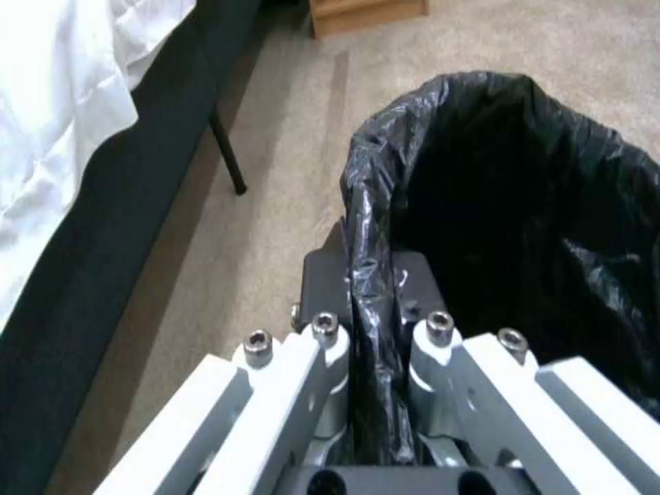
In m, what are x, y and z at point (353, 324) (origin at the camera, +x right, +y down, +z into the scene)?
(0.007, 0.017, 0.096)

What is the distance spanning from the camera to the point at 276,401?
68 mm

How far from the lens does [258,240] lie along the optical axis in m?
0.71

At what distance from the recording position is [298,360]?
0.08m

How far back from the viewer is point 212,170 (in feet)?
2.90

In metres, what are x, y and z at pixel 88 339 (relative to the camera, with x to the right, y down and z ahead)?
(-0.247, 0.074, 0.340)

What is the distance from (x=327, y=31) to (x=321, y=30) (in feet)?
0.07

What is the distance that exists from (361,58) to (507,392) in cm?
109.1

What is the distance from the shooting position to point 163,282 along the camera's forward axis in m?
0.69

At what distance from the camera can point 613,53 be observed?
80.1cm

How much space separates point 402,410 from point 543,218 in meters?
0.15

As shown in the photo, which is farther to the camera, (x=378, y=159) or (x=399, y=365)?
(x=378, y=159)

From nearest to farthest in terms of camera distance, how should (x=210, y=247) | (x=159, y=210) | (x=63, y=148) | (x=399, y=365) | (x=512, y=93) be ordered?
(x=399, y=365) < (x=512, y=93) < (x=63, y=148) < (x=159, y=210) < (x=210, y=247)

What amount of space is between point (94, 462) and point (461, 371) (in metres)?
0.63

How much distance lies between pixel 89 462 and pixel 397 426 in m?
0.62

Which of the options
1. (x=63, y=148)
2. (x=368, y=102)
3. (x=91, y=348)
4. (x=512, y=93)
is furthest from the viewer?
(x=368, y=102)

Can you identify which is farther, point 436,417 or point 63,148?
point 63,148

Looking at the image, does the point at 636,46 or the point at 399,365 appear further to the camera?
the point at 636,46

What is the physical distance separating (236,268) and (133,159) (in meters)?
0.29

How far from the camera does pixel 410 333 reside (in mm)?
91

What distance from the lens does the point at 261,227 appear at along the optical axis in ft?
2.37

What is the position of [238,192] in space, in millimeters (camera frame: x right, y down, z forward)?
(-215, -91, 799)

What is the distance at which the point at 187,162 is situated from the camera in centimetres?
54.2
